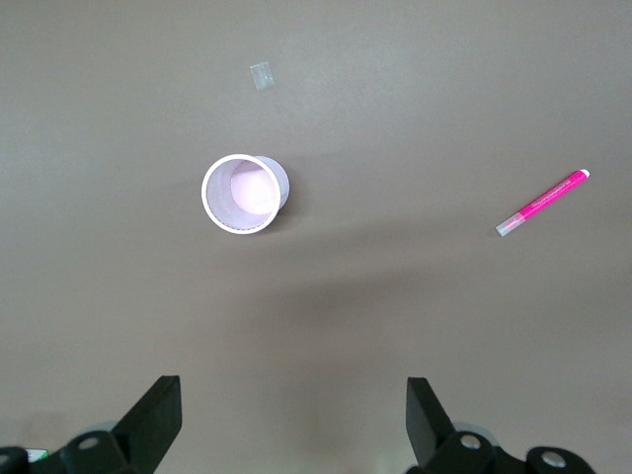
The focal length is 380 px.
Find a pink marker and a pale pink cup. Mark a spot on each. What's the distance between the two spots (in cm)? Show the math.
Pink marker: at (542, 202), depth ≈ 50.2 cm
Pale pink cup: at (244, 195), depth ≈ 52.0 cm
Difference across the image ≈ 39.7 cm
Depth difference = 52.0 - 50.2 = 1.8 cm
Distance = √(difference across the image² + depth difference²) = √(39.7² + 1.8²) = 39.7 cm
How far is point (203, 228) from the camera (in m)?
0.542
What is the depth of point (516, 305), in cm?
54.2
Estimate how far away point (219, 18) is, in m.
0.474
